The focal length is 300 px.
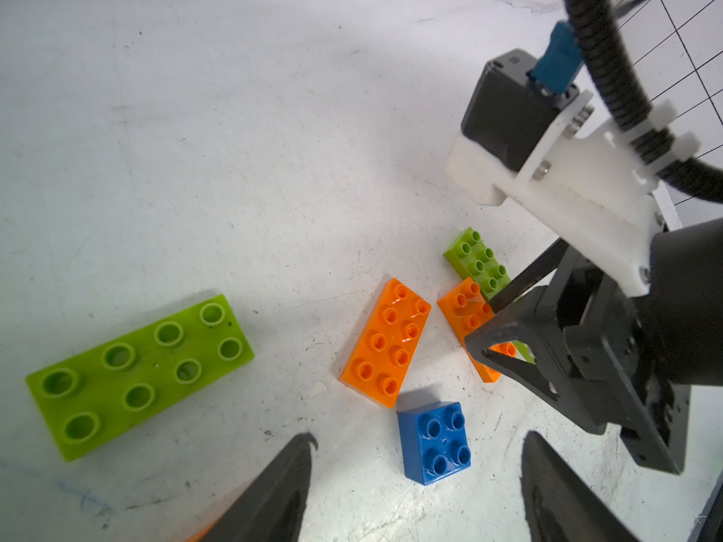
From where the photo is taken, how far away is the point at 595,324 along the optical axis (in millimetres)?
91

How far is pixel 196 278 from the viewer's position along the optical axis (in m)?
0.153

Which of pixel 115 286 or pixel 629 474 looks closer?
pixel 115 286

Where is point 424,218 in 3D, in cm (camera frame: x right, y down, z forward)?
(4.8, -3.7, 22.1)

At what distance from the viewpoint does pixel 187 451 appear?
0.439 ft

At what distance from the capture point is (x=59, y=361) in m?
0.128

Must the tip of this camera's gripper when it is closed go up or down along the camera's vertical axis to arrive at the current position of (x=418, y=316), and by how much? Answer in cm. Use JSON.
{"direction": "up", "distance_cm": 2.4}

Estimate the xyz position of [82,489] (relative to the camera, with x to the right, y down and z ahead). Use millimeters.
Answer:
(-97, 72, 121)

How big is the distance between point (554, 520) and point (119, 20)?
267 mm

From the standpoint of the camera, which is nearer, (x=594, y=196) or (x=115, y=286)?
(x=594, y=196)

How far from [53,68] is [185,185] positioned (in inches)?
2.70

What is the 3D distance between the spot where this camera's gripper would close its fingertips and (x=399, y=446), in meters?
0.083

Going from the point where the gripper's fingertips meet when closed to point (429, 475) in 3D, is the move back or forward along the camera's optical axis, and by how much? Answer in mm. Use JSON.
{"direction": "forward", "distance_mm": 56}

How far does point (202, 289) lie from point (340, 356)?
74 millimetres

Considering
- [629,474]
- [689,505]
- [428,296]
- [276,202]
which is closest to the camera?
[276,202]

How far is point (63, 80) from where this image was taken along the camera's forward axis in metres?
0.156

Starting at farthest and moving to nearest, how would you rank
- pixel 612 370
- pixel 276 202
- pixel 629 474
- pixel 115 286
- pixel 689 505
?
pixel 689 505 > pixel 629 474 > pixel 276 202 > pixel 115 286 > pixel 612 370

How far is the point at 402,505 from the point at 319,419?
0.063m

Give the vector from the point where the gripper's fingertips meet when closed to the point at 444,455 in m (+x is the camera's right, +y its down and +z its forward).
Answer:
(0.030, 0.038, 0.057)

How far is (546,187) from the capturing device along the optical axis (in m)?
0.104

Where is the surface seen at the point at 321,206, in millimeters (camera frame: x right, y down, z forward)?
(-22, -37, 190)

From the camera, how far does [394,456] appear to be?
16.4 centimetres

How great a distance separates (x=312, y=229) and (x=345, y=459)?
4.59 inches

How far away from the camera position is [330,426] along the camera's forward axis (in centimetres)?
15.7

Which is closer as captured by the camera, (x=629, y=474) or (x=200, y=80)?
(x=200, y=80)

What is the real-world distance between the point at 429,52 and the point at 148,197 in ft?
0.871

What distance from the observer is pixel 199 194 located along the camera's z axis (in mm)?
164
